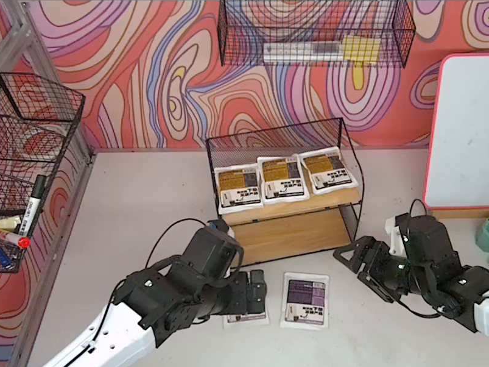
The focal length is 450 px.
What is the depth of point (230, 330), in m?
0.908
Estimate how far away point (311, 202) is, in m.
0.906
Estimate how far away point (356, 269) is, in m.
0.750
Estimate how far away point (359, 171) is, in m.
0.868
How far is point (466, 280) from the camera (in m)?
0.618
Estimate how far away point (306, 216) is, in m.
0.900
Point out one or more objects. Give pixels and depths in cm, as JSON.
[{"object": "pink framed whiteboard", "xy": [486, 127], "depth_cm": 96.3}]
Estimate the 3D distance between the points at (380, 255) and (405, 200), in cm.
41.0
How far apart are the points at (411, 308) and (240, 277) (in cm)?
27.4
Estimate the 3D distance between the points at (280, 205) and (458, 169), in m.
0.421
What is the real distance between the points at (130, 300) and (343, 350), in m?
0.505
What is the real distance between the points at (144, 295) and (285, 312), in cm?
45.5
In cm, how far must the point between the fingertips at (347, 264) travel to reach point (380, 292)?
9.5
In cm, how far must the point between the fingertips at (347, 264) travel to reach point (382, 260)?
10.3
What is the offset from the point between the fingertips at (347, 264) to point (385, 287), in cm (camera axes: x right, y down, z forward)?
5.1, 2.3, -9.0
